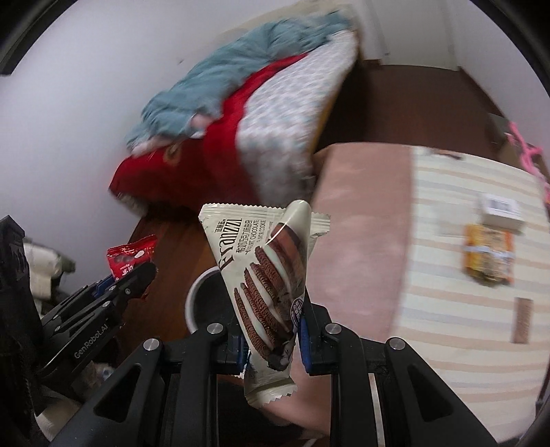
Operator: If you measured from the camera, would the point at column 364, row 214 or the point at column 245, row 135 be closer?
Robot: The point at column 364, row 214
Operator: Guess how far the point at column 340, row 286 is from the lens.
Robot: 308 millimetres
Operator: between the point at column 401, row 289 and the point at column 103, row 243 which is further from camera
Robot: The point at column 103, row 243
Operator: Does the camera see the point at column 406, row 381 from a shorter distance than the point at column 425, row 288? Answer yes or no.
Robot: Yes
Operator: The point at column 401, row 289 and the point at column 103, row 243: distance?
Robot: 1837 millimetres
